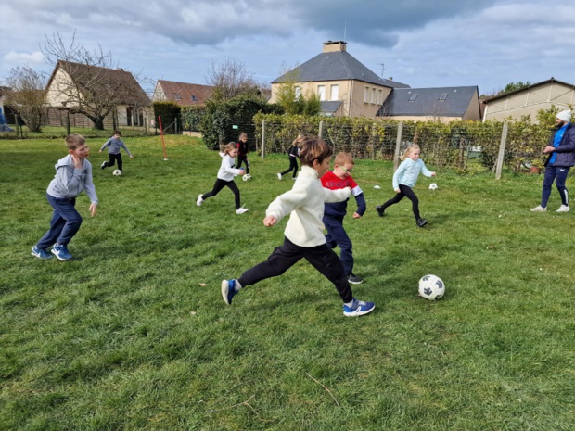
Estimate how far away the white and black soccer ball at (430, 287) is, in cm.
423.8
